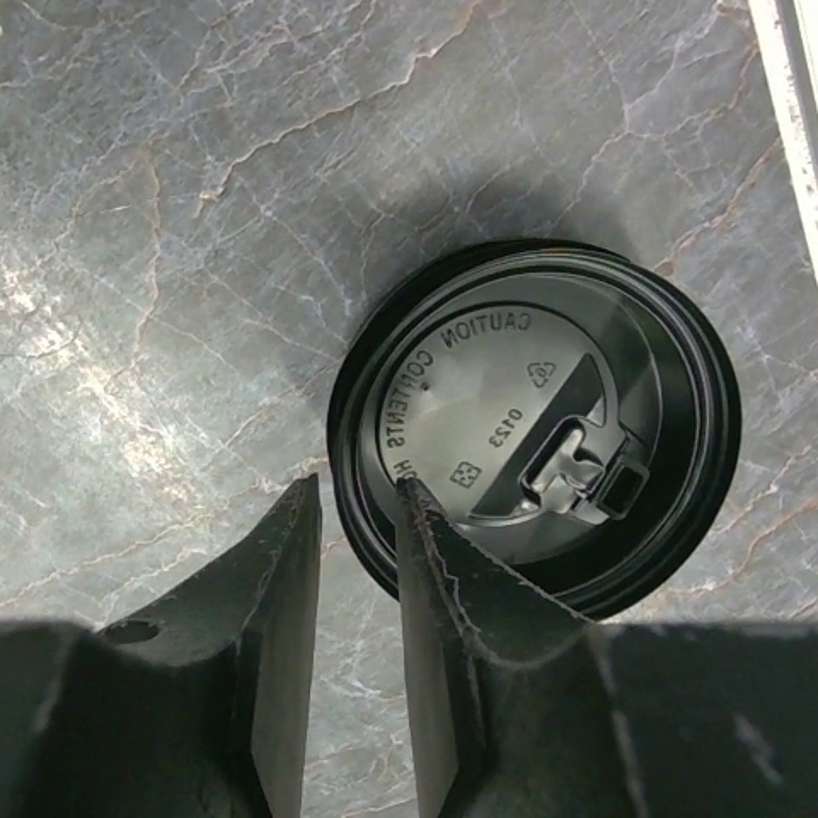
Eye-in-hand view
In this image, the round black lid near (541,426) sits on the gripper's right.
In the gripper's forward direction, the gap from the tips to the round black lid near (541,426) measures 28 mm.
